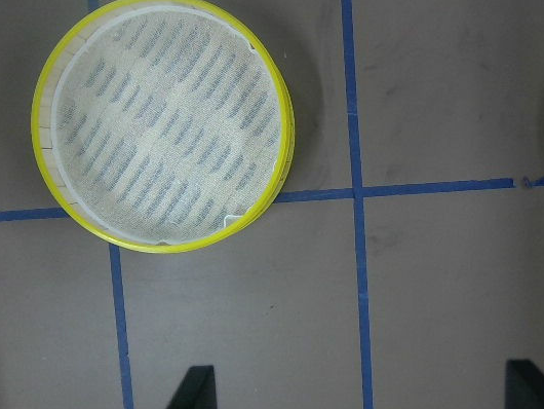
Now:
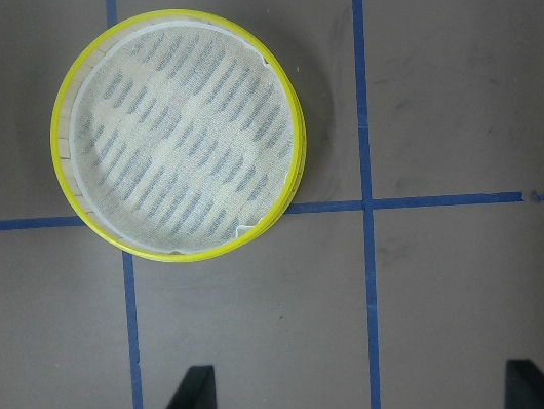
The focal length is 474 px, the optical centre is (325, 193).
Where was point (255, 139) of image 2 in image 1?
[242, 127]
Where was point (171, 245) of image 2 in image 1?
[158, 235]
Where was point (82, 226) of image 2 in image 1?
[66, 218]
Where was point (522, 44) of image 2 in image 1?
[513, 28]
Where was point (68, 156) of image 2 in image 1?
[50, 146]
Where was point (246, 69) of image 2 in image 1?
[232, 55]
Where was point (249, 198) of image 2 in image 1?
[237, 187]
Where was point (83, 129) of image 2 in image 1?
[65, 118]
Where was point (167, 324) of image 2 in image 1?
[156, 315]
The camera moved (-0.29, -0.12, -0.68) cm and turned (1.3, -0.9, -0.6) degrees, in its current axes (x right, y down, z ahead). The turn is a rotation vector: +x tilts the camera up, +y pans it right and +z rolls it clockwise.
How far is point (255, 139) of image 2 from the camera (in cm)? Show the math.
Match in image 1: (242, 127)
Lens distortion: small
Corrected for the turn = (242, 127) rotated by (-1.3, 0.9, 0.6) degrees = (251, 137)
Disparity in x = 251 - 255 = -4 px, too small to triangulate
Depth ≈ 44.2 cm
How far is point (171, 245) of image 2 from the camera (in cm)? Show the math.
Match in image 1: (158, 235)
Lens distortion: small
Corrected for the turn = (158, 235) rotated by (-1.3, 0.9, 0.6) degrees = (165, 244)
Disparity in x = 165 - 171 = -6 px, too small to triangulate
Depth ≈ 44.4 cm
